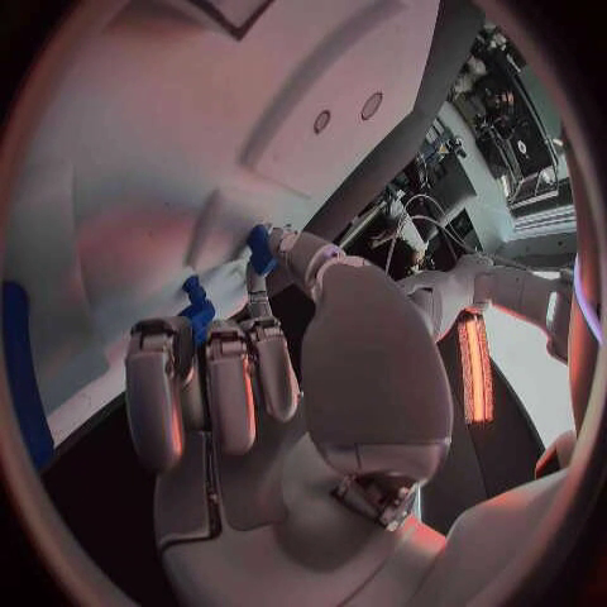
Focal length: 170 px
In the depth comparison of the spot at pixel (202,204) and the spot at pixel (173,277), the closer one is the spot at pixel (202,204).
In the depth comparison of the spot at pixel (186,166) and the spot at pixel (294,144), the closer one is the spot at pixel (186,166).
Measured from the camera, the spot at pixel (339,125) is 87 millimetres away.
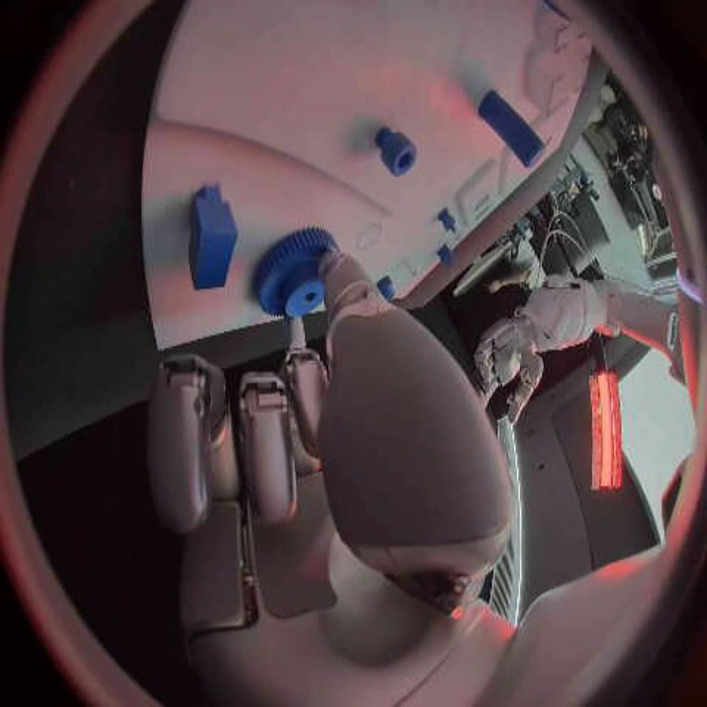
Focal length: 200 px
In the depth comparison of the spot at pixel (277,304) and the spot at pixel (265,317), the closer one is the spot at pixel (277,304).
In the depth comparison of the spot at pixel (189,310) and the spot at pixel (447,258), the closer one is the spot at pixel (189,310).
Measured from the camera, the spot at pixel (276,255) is 99 millimetres away.
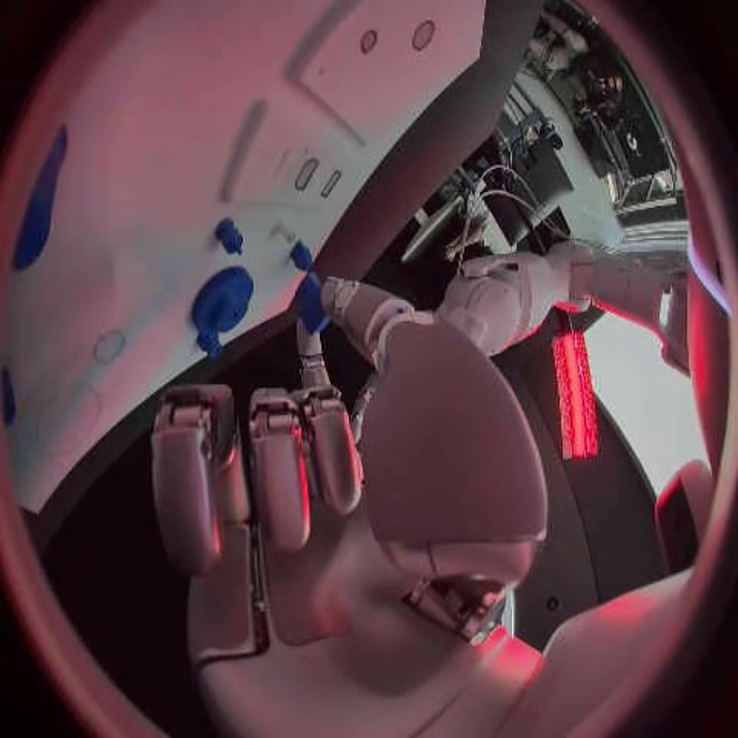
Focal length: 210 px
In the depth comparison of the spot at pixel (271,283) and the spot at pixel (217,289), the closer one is the spot at pixel (217,289).
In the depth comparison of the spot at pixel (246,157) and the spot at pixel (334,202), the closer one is the spot at pixel (246,157).
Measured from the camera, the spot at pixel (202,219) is 88 millimetres away.
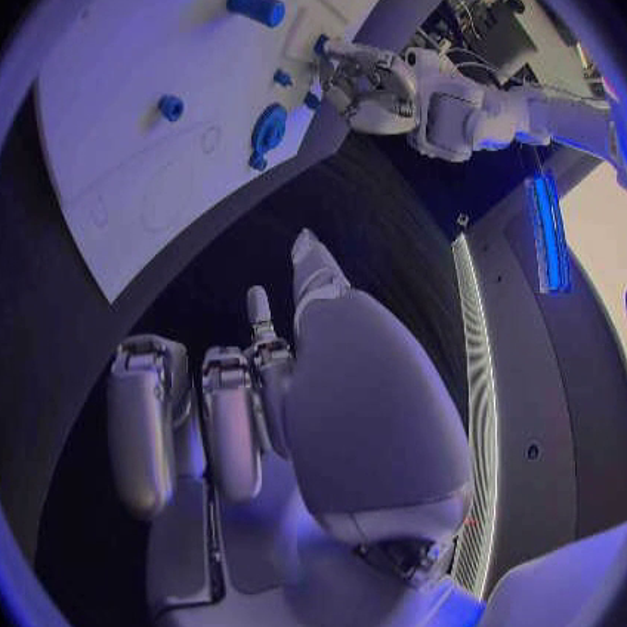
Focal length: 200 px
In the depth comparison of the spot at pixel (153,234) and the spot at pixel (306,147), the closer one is the spot at pixel (153,234).
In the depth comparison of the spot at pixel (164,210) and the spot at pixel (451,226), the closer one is the spot at pixel (164,210).
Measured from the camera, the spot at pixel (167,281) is 243 millimetres away.
